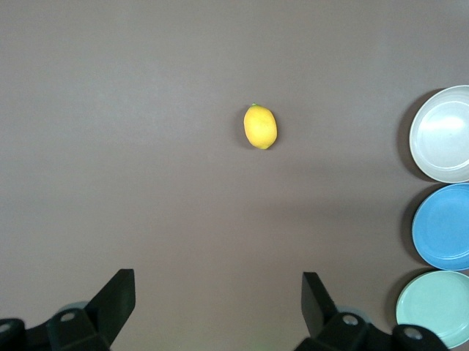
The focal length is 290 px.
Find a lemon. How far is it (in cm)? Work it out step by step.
Location: (259, 121)
Edges: (260, 105), (260, 148)
Size in pixels = 148 − 105 = 43 px
True size ≈ 8.5 cm
Distance = focal length × true size ÷ size in pixels = 290 × 8.5 ÷ 43 = 57.3 cm
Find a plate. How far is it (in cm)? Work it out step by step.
Location: (438, 138)
Edges: (439, 92), (439, 180)
Size in pixels = 180 − 92 = 88 px
True size ≈ 18.3 cm
Distance = focal length × true size ÷ size in pixels = 290 × 18.3 ÷ 88 = 60.3 cm
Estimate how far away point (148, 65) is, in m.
0.59
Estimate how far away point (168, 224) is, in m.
0.64
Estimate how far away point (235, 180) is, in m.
0.62
